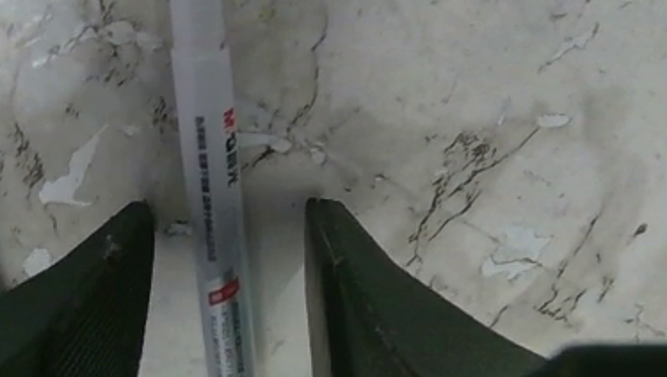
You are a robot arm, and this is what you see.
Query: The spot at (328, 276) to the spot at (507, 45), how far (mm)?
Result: Estimated: 59 millimetres.
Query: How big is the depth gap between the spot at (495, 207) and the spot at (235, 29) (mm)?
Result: That's about 29 millimetres.
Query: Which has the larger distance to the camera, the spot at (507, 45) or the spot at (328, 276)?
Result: That would be the spot at (507, 45).
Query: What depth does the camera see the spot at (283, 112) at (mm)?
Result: Around 142 millimetres.
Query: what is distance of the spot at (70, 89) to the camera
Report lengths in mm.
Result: I'd estimate 133 millimetres.
